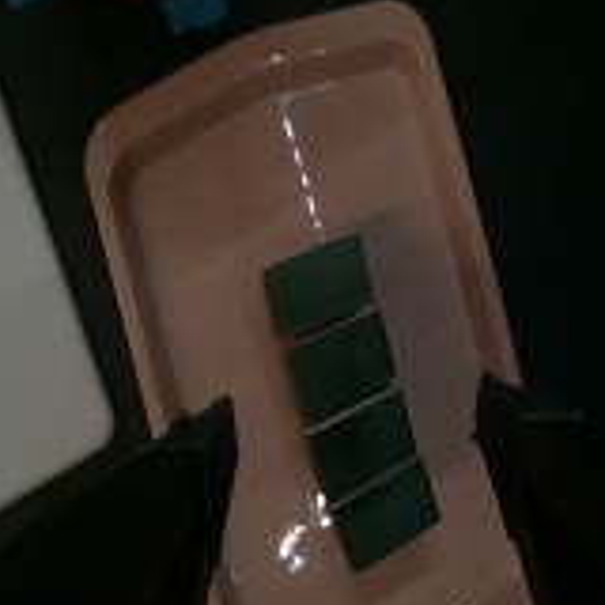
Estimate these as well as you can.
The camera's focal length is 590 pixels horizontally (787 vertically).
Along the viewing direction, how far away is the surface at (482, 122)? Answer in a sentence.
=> The camera's distance to the surface at (482, 122) comes out to 27.4 cm.
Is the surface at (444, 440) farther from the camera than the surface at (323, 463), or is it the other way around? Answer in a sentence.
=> Out of the surface at (444, 440) and the surface at (323, 463), the one further from the camera is the surface at (444, 440).
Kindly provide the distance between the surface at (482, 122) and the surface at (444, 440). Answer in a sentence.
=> The distance from the surface at (482, 122) to the surface at (444, 440) is 11.1 cm.
